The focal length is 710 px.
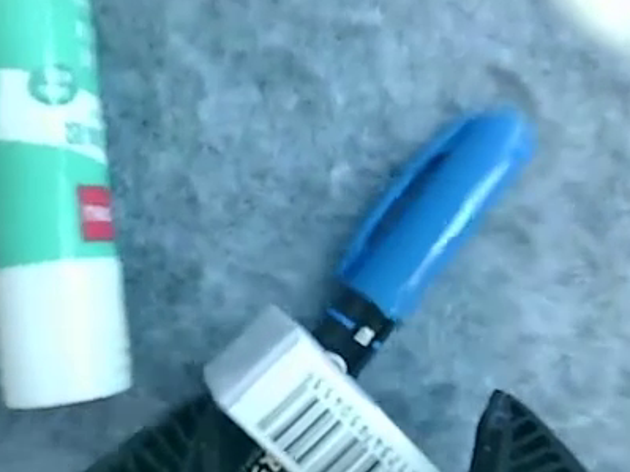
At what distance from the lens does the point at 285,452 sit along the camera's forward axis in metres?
0.11

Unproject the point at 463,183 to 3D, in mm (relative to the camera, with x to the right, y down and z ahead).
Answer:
(26, -9, 125)

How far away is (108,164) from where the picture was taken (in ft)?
0.41

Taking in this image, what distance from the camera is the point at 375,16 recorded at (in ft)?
0.43

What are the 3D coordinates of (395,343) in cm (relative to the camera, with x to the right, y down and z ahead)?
(1.5, 2.0, 12.9)

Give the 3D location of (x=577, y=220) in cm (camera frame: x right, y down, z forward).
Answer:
(4.8, -0.3, 13.3)

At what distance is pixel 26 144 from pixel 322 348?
0.06m

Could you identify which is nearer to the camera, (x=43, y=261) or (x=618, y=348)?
(x=43, y=261)

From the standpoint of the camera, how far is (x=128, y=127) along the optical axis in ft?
0.41

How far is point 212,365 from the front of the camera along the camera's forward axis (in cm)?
12.0

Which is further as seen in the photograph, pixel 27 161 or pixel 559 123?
pixel 559 123

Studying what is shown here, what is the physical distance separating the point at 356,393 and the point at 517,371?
1.39 inches

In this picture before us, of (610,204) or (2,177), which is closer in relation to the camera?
(2,177)

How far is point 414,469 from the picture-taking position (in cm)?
11.5

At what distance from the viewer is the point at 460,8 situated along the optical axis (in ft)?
0.44

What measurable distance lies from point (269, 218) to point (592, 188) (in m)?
0.06

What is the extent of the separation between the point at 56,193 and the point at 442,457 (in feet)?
0.27

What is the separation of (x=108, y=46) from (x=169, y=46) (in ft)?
0.04

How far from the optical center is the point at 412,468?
0.376 feet

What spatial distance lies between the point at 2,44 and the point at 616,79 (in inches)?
4.18

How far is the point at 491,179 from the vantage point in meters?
0.13
